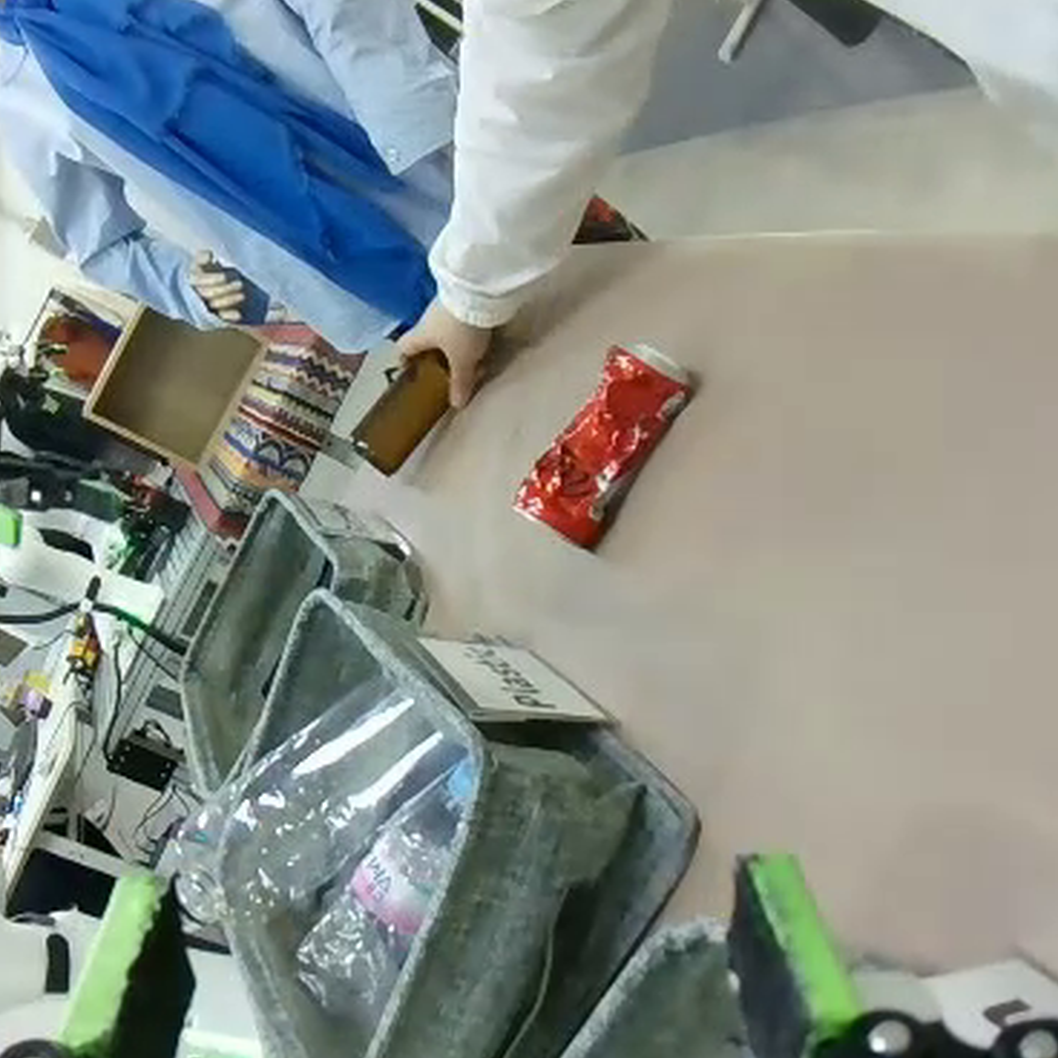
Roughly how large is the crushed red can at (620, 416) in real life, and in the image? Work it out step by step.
True size: about 12.4 cm
Endpoints: (550, 528), (661, 352)
Size in the image = sqrt((661 - 550)^2 + (528 - 352)^2) = 208 px
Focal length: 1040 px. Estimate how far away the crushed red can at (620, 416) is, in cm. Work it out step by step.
Distance = focal length * true size / size in the image = 1040 * 12.4 / 208 = 62.0 cm
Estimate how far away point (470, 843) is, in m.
0.40
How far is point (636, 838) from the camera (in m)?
0.46
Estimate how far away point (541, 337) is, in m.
0.82
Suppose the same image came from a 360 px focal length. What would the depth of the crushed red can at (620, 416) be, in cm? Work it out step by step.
Distance = focal length * true size / size in the image = 360 * 12.4 / 208 = 21.5 cm
